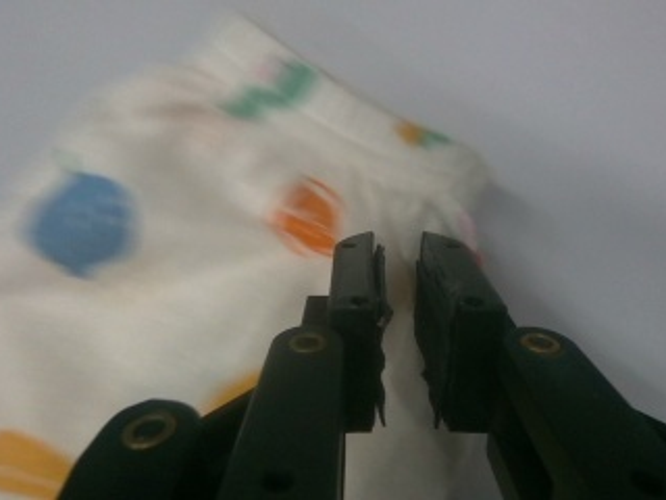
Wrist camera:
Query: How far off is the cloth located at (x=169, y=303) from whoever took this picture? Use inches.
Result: 4.9 in.
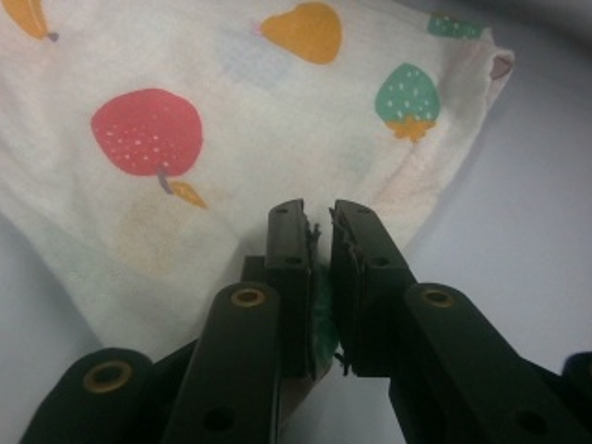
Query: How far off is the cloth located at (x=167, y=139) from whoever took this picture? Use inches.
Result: 4.7 in.
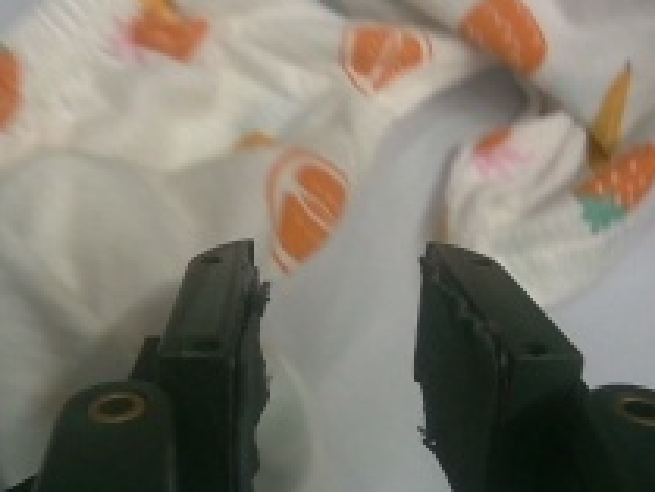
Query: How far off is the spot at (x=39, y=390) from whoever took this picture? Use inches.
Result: 4.4 in.
